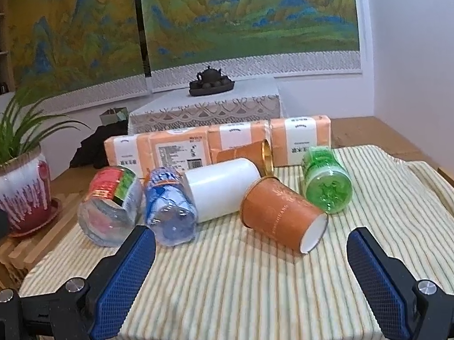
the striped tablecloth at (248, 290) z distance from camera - 25.2 centimeters
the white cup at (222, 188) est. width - 9.7 centimeters
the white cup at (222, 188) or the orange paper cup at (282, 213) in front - the orange paper cup
